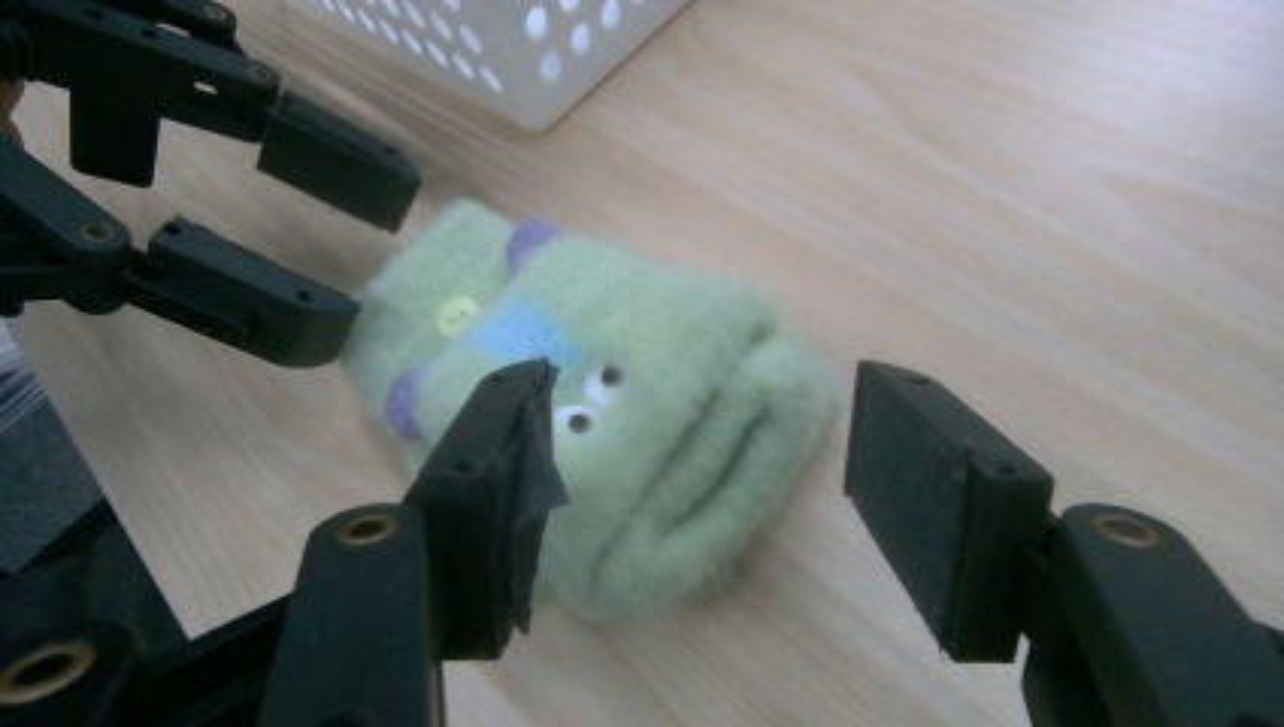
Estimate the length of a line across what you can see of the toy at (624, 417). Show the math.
Actual size ≈ 10.7 cm
Edge pixels: (433, 226), (750, 543)
Apparent size = √((750 - 433)² + (543 - 226)²) = 448 px
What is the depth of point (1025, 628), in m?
0.07
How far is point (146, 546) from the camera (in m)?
0.19
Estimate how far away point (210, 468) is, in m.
0.19
